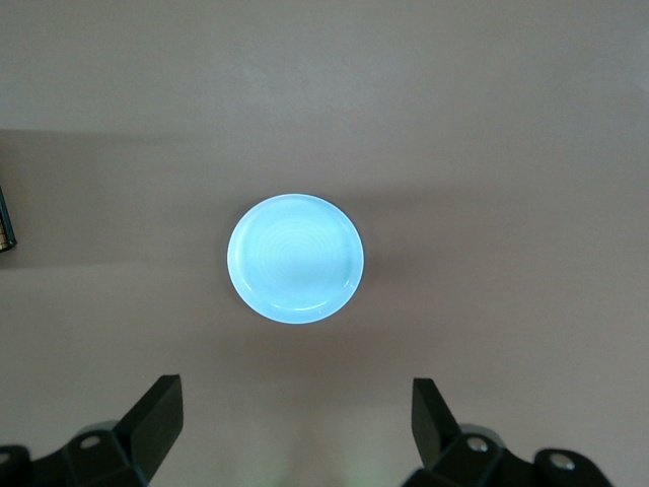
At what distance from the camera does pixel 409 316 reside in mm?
580

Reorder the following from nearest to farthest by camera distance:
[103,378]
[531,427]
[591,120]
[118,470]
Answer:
[118,470] → [591,120] → [103,378] → [531,427]

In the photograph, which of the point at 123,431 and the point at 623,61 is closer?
the point at 123,431

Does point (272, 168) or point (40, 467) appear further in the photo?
point (272, 168)

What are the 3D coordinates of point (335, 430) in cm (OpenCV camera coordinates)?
(1.3, 29.9, 63.0)

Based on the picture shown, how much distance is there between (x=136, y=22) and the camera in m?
0.469

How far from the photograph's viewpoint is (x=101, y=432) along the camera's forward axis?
11.3 centimetres

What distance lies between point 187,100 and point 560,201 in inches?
20.34

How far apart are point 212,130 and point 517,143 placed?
40.1 centimetres

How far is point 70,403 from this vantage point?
604 mm

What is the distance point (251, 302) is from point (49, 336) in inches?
12.15

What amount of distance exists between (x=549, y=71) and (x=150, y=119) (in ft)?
1.679

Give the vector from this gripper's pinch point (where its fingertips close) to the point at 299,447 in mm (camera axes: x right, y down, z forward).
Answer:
(-34, 271, 473)

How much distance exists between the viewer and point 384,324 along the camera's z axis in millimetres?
582

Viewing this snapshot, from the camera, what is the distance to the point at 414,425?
146 mm

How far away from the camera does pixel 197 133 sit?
50.4cm

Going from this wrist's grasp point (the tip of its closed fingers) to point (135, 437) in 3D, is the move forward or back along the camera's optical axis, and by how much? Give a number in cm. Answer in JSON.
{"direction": "back", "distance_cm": 5.0}

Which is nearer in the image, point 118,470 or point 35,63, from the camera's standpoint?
point 118,470

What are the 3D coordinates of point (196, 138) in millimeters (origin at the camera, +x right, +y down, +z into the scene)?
(-169, -138, 506)

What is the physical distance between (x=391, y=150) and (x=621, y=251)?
1.204 ft

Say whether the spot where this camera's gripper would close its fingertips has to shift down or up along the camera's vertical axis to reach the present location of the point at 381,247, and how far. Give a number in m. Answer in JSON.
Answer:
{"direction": "up", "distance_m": 0.057}

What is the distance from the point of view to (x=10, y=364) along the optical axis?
1.915ft

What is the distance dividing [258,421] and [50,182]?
1.504ft

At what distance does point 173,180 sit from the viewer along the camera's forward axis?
0.519 metres

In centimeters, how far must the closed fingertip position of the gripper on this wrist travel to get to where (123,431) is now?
7.0

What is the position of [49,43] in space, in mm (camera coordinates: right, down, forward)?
(-338, -245, 473)

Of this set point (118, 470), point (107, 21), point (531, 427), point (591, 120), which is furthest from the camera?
point (531, 427)
